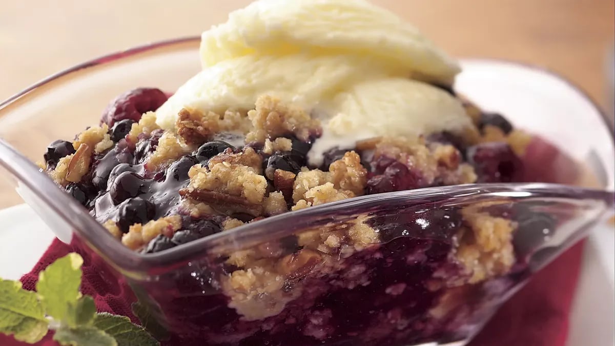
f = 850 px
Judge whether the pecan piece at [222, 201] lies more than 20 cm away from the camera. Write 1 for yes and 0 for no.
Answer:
1
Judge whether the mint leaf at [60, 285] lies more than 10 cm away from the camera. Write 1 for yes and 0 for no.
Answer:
1
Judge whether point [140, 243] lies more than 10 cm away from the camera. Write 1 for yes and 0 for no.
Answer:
1
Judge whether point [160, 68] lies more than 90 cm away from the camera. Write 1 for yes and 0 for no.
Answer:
0
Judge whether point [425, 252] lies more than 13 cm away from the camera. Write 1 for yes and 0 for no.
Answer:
1
